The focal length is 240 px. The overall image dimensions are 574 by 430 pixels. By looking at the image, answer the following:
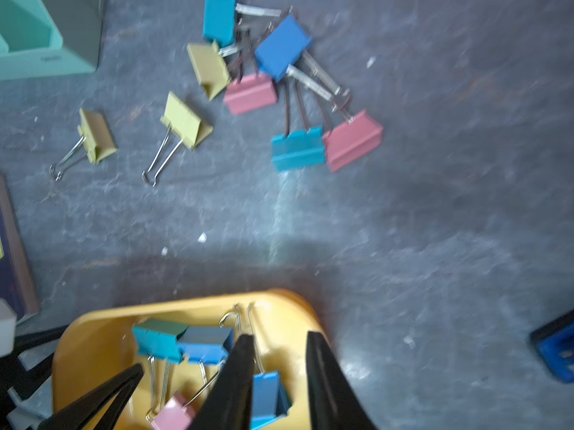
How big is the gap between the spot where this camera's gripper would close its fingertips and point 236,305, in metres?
0.163

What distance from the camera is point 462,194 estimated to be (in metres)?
0.220

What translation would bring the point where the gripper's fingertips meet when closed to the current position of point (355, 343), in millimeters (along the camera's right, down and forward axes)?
(67, 62, 134)

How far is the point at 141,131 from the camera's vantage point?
28.4 centimetres

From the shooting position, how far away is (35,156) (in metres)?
0.312

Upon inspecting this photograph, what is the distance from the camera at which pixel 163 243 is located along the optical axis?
27.1cm

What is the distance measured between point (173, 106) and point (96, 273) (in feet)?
0.690

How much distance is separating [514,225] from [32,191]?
54.5 centimetres

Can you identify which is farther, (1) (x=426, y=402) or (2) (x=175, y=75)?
(2) (x=175, y=75)

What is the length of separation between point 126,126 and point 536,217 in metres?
0.426

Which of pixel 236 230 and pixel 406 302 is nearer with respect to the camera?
pixel 406 302

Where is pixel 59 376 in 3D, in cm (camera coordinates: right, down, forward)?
(-20.9, 13.8, 21.3)

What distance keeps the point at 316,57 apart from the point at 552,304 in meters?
0.290

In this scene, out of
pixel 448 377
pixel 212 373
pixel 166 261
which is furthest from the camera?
pixel 166 261

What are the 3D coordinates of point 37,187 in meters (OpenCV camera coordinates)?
(-0.337, -0.034, 0.309)

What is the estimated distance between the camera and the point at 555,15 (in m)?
0.214

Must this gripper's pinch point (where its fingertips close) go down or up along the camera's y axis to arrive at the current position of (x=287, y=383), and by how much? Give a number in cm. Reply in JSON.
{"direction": "down", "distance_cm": 10.4}

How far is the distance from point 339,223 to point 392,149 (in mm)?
82

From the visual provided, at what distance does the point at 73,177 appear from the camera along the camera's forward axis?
29.9 cm

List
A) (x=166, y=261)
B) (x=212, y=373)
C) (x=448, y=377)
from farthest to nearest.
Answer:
(x=166, y=261)
(x=212, y=373)
(x=448, y=377)

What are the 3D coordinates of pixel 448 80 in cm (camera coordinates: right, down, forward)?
(14.7, -11.5, 22.6)

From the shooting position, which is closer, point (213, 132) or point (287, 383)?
point (287, 383)

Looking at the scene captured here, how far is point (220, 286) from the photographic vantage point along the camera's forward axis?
0.256 meters

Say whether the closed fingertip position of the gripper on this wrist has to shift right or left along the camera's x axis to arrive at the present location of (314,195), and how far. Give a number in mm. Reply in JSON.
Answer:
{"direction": "right", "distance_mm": 30}

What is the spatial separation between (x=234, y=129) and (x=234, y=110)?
0.060 ft

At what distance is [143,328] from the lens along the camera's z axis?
24.0 cm

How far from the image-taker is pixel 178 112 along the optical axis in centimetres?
25.3
